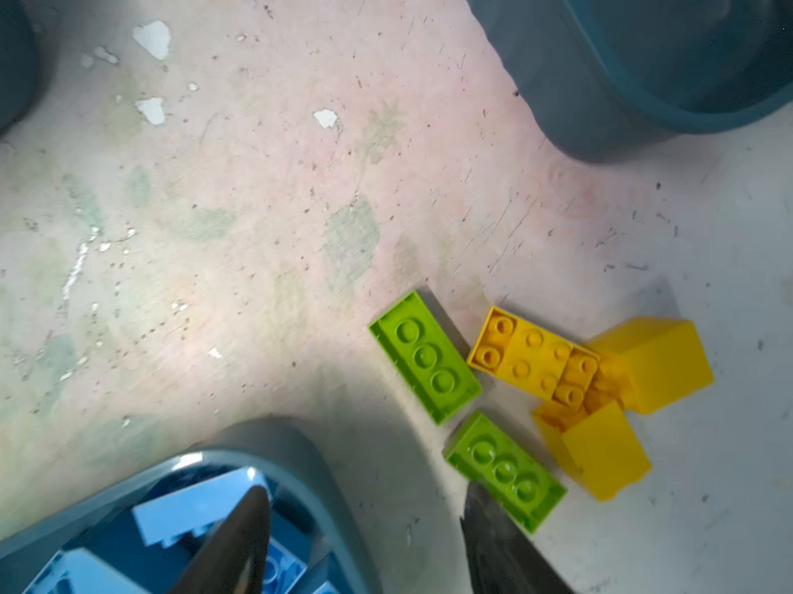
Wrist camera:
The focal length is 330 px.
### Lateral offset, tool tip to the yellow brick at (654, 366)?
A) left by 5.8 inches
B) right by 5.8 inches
B

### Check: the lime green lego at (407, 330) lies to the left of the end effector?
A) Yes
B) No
B

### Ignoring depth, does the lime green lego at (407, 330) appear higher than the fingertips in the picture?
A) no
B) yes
B

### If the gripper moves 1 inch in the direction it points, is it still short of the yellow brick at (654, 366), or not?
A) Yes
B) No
A

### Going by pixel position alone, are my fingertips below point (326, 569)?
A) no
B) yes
A

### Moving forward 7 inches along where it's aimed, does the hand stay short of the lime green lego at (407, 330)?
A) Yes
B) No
B

